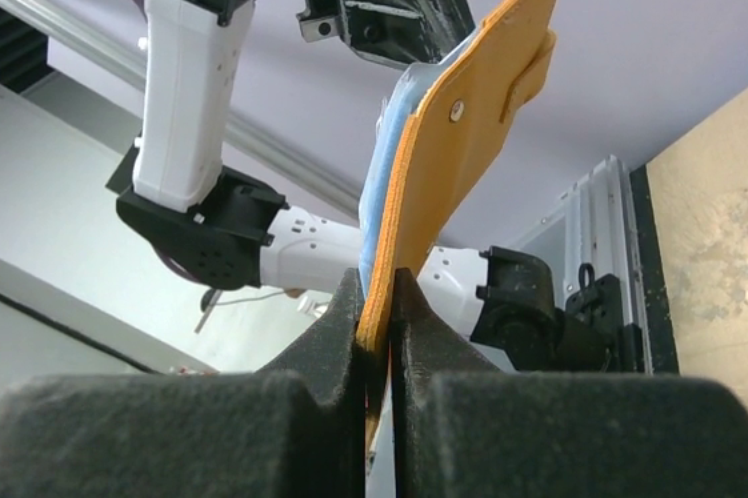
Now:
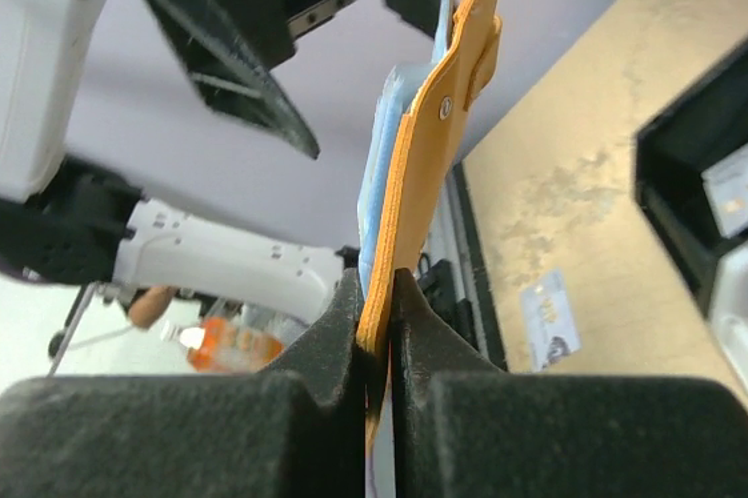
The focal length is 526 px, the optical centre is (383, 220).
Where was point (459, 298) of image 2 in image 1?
[626, 322]
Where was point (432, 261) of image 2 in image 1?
[596, 275]
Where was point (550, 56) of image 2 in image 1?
out of view
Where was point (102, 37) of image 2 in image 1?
[281, 7]
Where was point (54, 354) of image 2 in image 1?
[204, 308]
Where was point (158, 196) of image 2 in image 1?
[313, 170]
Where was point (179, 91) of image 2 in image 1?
[347, 65]
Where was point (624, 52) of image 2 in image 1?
out of view
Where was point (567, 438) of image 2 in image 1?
on the gripper
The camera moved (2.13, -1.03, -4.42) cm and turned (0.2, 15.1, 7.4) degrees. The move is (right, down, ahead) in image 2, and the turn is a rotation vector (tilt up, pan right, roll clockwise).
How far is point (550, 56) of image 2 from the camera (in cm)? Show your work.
Same point in image 1: out of view, so can't triangulate
Depth by eye: about 65.3 cm
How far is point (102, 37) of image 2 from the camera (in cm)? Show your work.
Same point in image 1: (281, 7)
Lens distortion: small
Corrected for the turn = (281, 7) rotated by (-0.2, -15.1, -7.4) degrees = (96, 14)
Parallax in y = 14 - 37 = -23 px
Pixels from centre = 14 - 220 = -206 px
Depth = (focal length * move down - pixels from centre * move ahead) / parallax = (526 * (-1.03) - (-206) * (-4.42)) / (-23) = (-541.78 - 910.52) / (-23) = -1452.3 / (-23) = 63.1 cm
